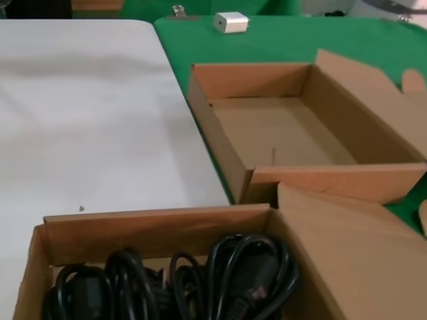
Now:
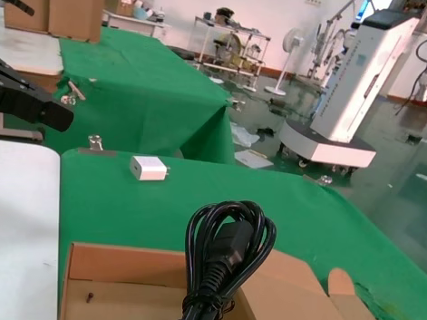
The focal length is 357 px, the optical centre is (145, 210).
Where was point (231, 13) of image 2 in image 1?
out of view
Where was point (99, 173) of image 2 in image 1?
[189, 32]
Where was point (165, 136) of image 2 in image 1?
hidden
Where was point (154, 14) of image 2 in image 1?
out of view
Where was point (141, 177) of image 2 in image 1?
[226, 30]
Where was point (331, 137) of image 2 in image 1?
[414, 6]
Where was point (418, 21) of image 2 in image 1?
out of view
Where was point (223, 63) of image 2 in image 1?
out of view
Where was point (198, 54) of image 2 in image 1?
out of view
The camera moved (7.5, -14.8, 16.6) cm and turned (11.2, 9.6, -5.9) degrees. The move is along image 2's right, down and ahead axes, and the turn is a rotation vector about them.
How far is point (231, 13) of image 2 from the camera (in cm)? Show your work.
Match in image 1: out of view, so can't triangulate
Depth ≈ 505.1 cm
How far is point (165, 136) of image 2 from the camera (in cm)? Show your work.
Match in image 1: hidden, so can't triangulate
Depth ≈ 123.7 cm
